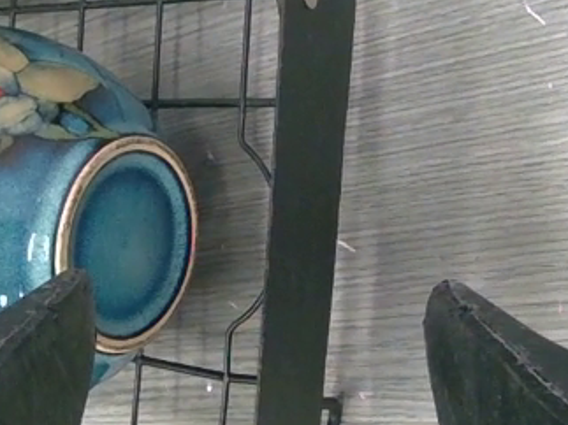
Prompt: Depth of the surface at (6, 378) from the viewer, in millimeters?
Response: About 99mm.

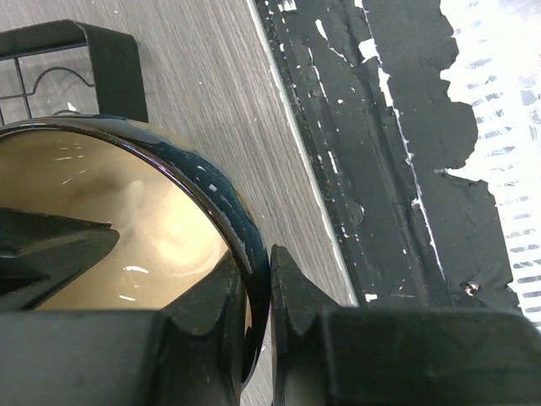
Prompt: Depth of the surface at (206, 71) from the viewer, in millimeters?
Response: About 278mm.

